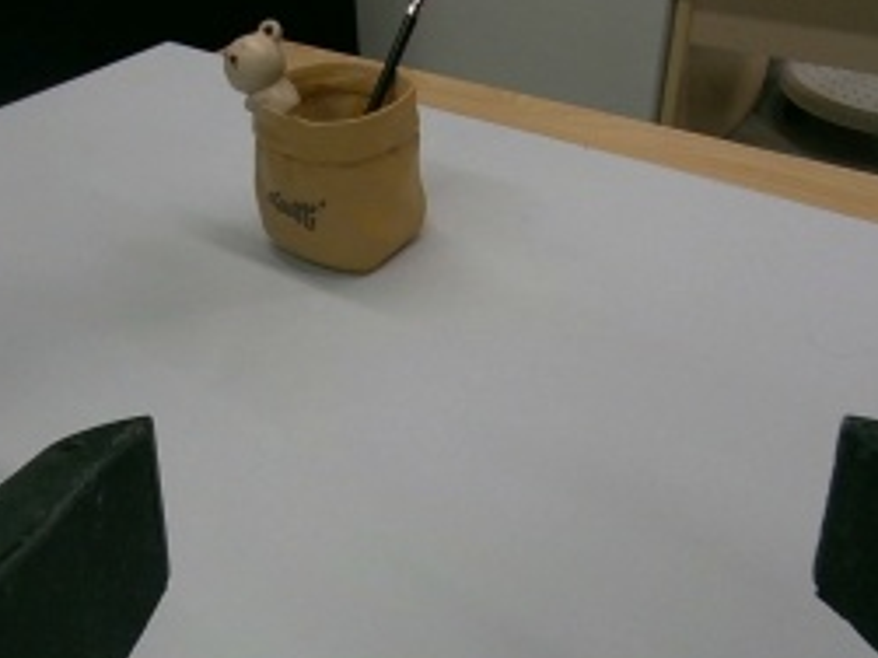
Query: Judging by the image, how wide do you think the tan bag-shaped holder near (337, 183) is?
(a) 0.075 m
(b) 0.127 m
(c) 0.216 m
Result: (a)
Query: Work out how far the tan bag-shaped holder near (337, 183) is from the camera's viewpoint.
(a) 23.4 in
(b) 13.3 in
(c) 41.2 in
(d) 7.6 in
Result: (b)
